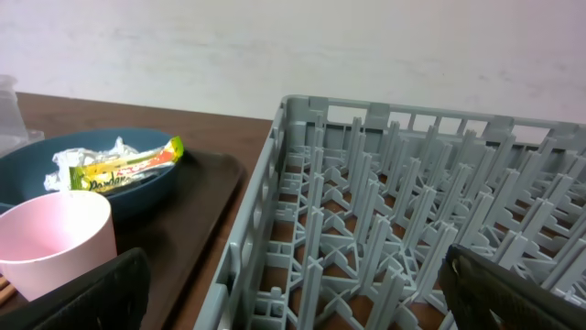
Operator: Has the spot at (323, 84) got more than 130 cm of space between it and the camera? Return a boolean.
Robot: False
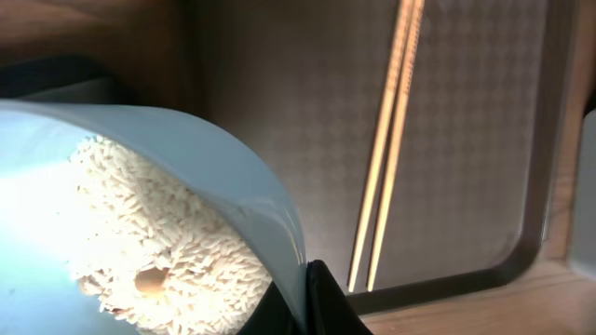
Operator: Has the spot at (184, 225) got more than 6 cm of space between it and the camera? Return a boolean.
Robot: True
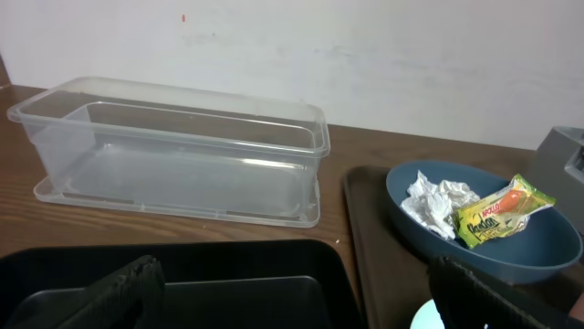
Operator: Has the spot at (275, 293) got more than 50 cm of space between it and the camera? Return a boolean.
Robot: False
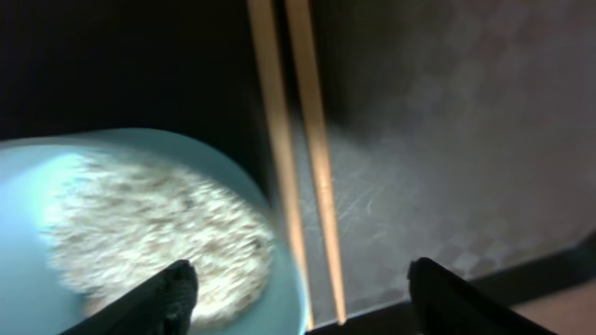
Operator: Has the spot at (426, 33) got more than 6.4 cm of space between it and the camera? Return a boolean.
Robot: True
